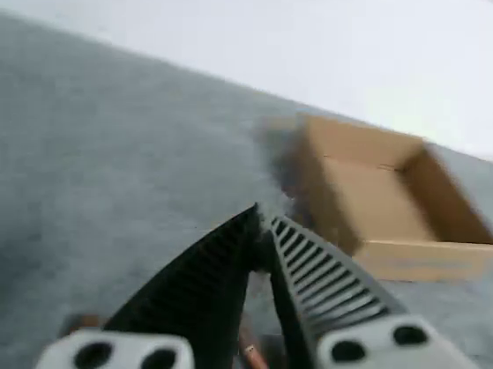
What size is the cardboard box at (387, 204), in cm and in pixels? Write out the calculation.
Real span: about 16.7 cm
Endpoints: (304, 188), (484, 224)
Span in pixels = sqrt((484 - 304)^2 + (224 - 188)^2) = 184 px
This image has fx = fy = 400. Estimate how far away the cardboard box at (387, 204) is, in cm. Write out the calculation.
Depth = focal length * real span / span in pixels = 400 * 16.7 / 184 = 36.3 cm
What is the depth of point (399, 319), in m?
0.08
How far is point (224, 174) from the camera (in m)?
0.34
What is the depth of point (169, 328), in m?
0.08
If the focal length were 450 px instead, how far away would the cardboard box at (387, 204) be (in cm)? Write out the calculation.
Depth = focal length * real span / span in pixels = 450 * 16.7 / 184 = 40.8 cm
